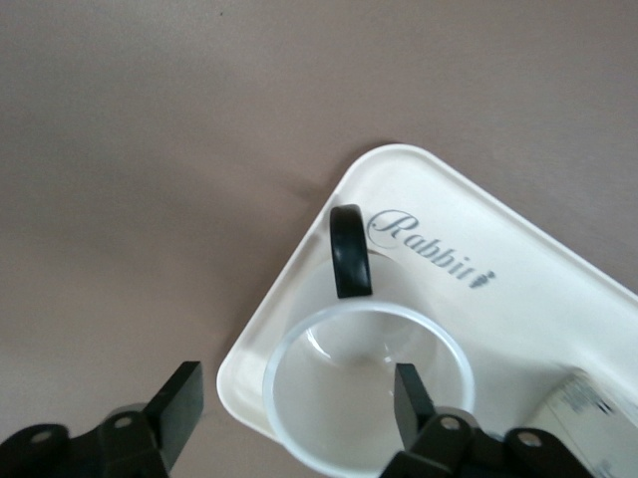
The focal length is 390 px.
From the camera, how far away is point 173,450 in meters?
0.126

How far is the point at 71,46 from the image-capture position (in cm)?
22.0

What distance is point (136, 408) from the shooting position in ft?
0.389

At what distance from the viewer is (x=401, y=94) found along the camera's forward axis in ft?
0.723

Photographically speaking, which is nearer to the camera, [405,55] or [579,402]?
[405,55]

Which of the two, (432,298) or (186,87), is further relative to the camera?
(432,298)

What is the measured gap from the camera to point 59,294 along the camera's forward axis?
0.868 feet

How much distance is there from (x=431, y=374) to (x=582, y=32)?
8.07 inches

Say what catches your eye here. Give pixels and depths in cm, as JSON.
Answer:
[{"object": "tray", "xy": [498, 319], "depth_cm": 25.4}, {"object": "cup", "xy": [350, 389], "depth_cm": 24.1}]

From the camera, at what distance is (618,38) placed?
0.684ft

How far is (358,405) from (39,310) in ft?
0.752

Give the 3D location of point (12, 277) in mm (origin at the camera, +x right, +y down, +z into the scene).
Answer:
(-212, 23, 263)

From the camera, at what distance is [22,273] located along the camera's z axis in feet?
0.858

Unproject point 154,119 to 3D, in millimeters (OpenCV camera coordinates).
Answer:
(-101, -74, 230)

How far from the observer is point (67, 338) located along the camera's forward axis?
274 mm

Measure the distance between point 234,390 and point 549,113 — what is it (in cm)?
26.8

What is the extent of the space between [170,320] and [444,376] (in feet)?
0.595

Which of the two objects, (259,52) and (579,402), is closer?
(259,52)
